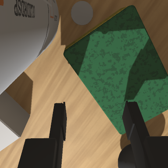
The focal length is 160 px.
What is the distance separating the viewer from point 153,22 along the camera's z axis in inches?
5.37

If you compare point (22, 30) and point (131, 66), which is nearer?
point (22, 30)

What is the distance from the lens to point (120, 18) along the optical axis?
109 millimetres

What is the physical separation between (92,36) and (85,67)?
23 millimetres

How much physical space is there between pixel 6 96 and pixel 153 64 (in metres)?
0.130

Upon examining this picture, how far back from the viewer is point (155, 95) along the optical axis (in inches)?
5.22

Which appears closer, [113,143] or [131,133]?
[131,133]

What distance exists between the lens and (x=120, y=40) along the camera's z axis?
4.51 inches

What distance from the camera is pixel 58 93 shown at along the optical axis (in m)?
0.154

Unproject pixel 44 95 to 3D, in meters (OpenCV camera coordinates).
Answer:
(-0.039, 0.011, 0.154)

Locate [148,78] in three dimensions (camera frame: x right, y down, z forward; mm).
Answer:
(51, -5, 127)

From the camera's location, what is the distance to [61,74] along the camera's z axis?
0.147 meters

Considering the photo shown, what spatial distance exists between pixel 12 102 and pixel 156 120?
0.490 feet

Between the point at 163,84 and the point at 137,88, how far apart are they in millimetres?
22

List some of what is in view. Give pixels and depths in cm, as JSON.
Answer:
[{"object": "coin", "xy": [82, 12], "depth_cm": 12.8}, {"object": "can", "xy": [5, 44], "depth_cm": 2.7}, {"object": "sponge", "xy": [122, 67], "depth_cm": 12.2}]

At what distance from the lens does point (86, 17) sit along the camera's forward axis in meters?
0.129

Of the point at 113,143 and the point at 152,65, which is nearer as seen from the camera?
the point at 152,65

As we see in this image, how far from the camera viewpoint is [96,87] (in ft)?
0.415
